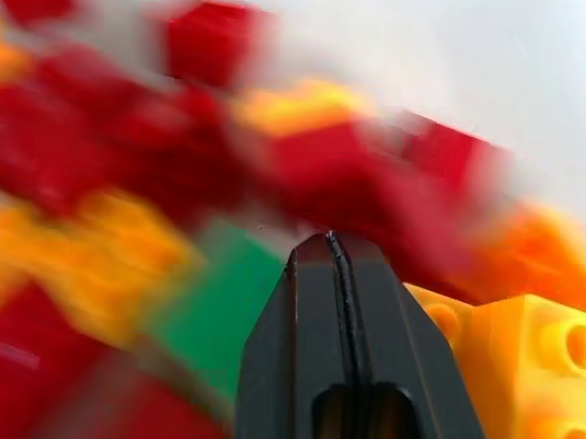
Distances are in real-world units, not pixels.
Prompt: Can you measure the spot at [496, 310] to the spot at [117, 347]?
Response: Best guess: 8.6 centimetres.

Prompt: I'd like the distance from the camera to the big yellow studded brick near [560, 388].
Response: It's roughly 7.2 centimetres from the lens.

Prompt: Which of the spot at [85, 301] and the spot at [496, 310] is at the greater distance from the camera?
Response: The spot at [85, 301] is more distant.

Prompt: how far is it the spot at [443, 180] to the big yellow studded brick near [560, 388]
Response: It's about 6.2 centimetres.

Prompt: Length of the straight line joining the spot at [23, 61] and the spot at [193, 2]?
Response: Somewhere around 5.4 centimetres.

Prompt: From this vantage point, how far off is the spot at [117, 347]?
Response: Approximately 10.7 centimetres.

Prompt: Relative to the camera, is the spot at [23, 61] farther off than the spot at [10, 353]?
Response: Yes

